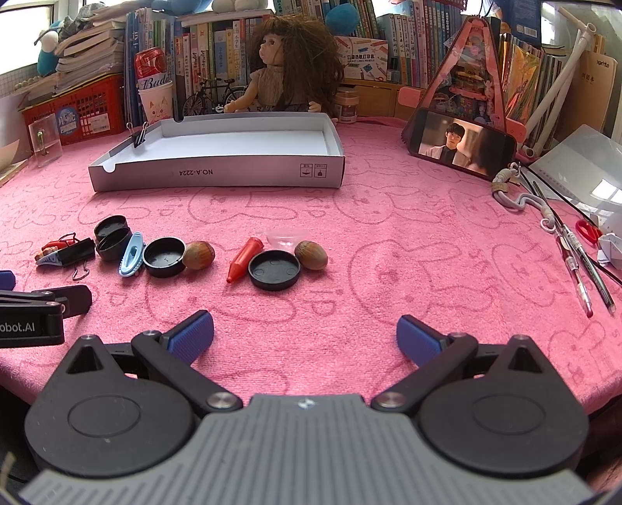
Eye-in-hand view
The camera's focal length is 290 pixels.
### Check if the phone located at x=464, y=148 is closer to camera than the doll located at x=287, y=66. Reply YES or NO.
YES.

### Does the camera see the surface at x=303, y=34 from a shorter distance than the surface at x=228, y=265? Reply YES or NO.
NO.

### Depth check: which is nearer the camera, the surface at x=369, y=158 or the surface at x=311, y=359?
The surface at x=311, y=359 is nearer.

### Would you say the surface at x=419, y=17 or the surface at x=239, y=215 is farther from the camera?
The surface at x=419, y=17 is the more distant one.

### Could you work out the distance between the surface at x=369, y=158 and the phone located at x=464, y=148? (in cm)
Looks like 15.1 centimeters.

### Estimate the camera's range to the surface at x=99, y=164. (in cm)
The surface at x=99, y=164 sits about 28.5 centimeters away.

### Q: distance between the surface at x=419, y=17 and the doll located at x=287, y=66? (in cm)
About 34.3 centimeters, straight-line.

